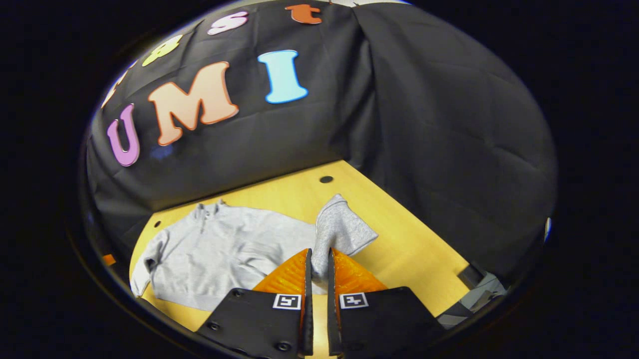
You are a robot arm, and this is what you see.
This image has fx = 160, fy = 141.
Camera distance of point <372, 137>? Answer in a sentence. Answer: By my estimate, point <372, 137> is 77.5 centimeters from the camera.
Camera distance of point <392, 143>? Answer in a sentence. Answer: The photo places point <392, 143> at a depth of 77.0 centimeters.
Now determine: point <350, 101> or point <308, 191>, which is farther from the camera? Answer in a sentence. Answer: Comparing point <308, 191> and point <350, 101>, the more distant object is point <350, 101>.
